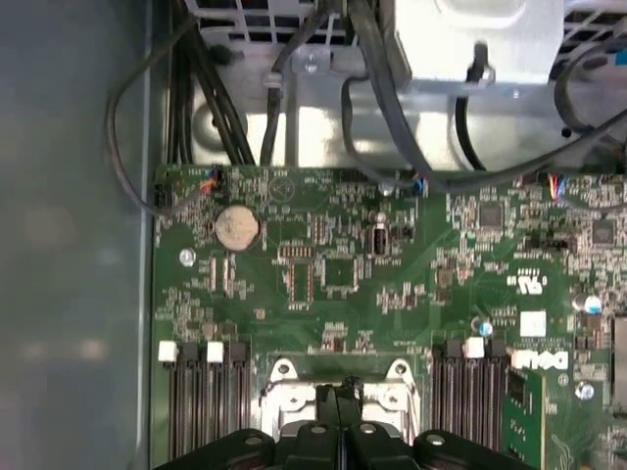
| measured depth of the point at (602, 38) | 18.3 cm. |
| distance from the point at (456, 442) to the point at (455, 392) | 8.8 cm. |
| farther from viewpoint the point at (495, 368) vs the point at (456, 442) | The point at (495, 368). |
